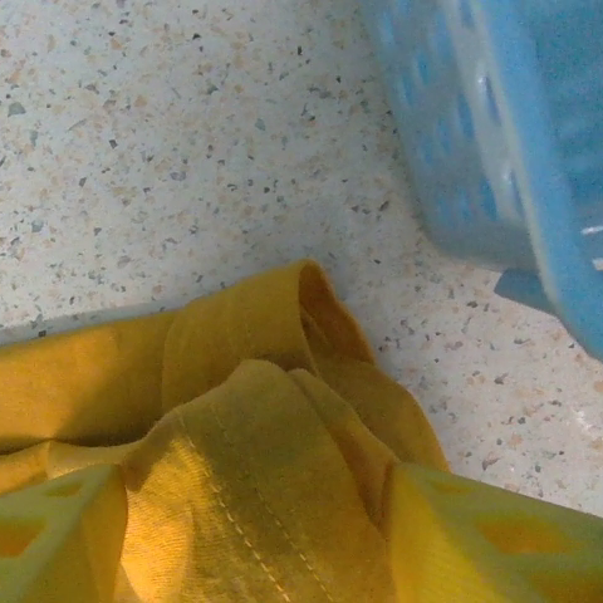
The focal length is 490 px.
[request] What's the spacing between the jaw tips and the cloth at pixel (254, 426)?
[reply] 1.4 centimeters
